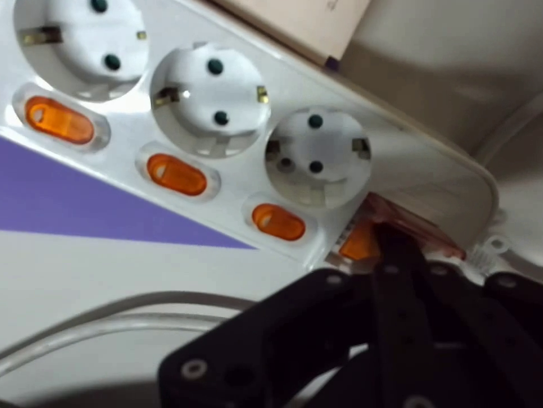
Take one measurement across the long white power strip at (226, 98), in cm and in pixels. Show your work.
Real span ~ 7.4 cm
Endpoints: (177, 213), (256, 32)
Span in pixels = sqrt((256 - 177)**2 + (213 - 32)**2) = 197 px
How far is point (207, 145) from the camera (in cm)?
15.5
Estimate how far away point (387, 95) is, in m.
0.18
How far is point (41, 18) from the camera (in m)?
0.14
